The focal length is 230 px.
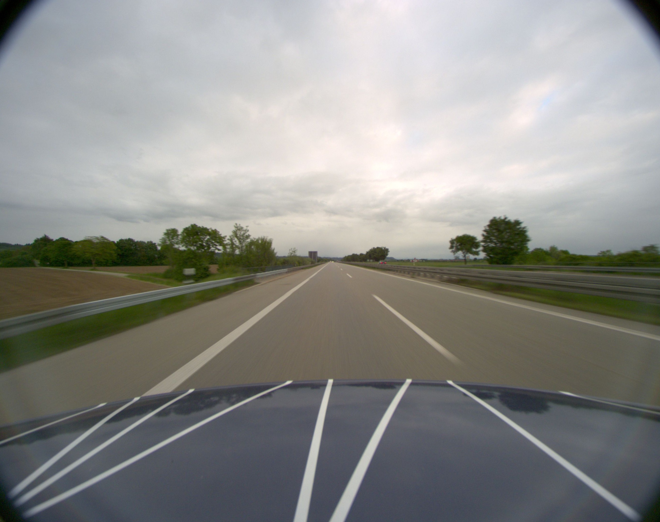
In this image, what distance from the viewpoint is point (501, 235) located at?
3930 centimetres

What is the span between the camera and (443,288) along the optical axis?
12.4m

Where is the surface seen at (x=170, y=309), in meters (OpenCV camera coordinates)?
(-5.45, 1.54, 7.84)

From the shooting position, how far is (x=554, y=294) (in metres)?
7.35

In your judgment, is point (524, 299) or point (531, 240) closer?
point (524, 299)

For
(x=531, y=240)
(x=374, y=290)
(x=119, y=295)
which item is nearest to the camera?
(x=374, y=290)

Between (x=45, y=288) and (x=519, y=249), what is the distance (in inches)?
2747

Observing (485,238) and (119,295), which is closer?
(119,295)

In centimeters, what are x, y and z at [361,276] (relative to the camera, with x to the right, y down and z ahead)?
(302, 123, 2288)

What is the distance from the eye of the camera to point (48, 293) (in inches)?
1034

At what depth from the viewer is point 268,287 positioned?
15506mm

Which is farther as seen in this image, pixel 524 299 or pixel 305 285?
pixel 305 285

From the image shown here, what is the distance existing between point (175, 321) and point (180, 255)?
184 ft

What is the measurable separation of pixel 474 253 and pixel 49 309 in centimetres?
6195

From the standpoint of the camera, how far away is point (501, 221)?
39473 mm

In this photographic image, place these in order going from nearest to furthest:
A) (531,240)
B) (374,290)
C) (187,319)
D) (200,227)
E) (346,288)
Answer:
(187,319)
(374,290)
(346,288)
(531,240)
(200,227)

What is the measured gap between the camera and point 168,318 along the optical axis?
284 inches

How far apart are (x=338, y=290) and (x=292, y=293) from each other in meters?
2.51

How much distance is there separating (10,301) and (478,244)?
69065 mm

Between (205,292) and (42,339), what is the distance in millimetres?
5949

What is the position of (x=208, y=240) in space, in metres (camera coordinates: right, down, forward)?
(-28.04, -5.16, 52.85)

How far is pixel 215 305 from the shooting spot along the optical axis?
9.36 m

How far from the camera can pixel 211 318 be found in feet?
23.7
